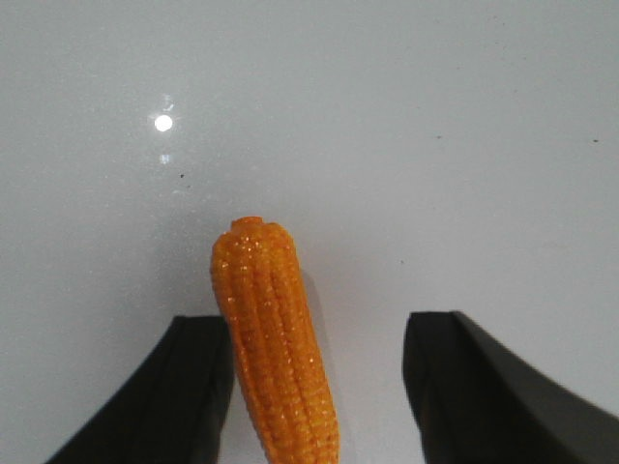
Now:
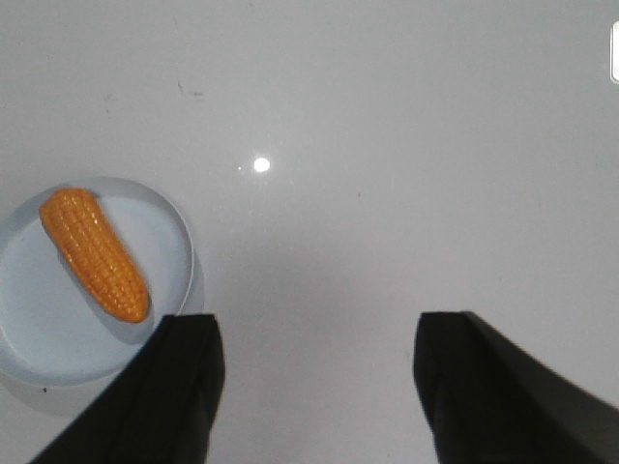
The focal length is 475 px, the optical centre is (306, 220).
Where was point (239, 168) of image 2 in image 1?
out of view
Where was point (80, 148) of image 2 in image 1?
out of view
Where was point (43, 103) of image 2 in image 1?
out of view
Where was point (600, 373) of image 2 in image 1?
[549, 362]
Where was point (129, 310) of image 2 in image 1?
out of view
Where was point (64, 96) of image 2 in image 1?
out of view
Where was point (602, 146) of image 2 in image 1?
[504, 37]
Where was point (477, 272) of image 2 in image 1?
[365, 255]
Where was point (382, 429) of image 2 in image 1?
out of view
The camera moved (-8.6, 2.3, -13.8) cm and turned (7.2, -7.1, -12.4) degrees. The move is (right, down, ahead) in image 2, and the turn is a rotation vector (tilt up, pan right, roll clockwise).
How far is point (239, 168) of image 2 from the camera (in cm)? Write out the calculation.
Match in image 1: out of view, so can't triangulate
Depth ≈ 45.6 cm
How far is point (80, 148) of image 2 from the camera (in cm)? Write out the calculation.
Match in image 1: out of view, so can't triangulate
Depth ≈ 46.6 cm
